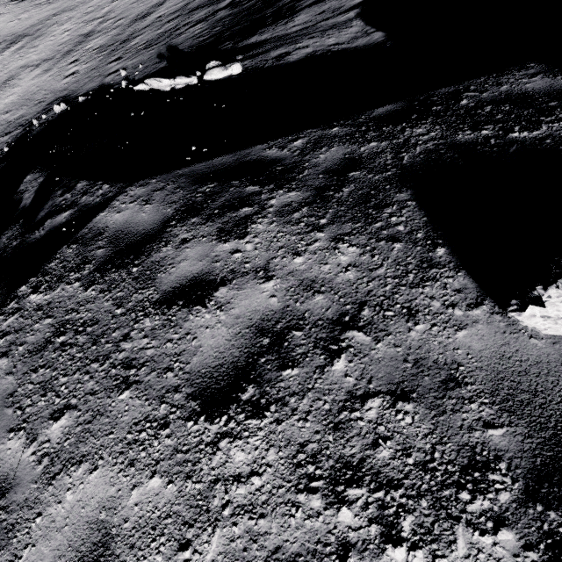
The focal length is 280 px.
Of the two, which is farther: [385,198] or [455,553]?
[385,198]

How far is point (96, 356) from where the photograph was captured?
260 cm

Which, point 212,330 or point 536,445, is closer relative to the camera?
point 536,445

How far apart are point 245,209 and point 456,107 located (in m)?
3.27

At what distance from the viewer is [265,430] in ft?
6.41

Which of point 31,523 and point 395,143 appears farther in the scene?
point 395,143

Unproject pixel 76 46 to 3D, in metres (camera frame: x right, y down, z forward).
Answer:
(-18.63, -21.35, 25.64)

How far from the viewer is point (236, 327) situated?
245 cm

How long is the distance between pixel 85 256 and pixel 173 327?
5.91ft

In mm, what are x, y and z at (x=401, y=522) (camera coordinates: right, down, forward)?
(675, 1352, 1570)

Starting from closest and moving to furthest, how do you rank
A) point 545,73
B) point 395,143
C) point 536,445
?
point 536,445 → point 395,143 → point 545,73

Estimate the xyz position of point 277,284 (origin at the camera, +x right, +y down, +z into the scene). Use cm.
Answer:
(-3, 3, 260)

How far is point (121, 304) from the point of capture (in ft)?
9.48

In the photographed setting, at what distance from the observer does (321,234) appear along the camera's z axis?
281 centimetres

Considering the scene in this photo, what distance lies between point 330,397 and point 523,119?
4.06 m

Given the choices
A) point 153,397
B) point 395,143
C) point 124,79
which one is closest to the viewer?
point 153,397

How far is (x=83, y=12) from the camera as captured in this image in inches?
1209

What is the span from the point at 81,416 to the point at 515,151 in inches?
195

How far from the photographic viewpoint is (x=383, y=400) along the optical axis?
1.89 m

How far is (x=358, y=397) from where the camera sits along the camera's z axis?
194 centimetres

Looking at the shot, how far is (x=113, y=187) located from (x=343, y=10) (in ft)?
37.2

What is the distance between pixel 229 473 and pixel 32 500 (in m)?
1.52

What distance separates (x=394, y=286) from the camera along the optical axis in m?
2.32
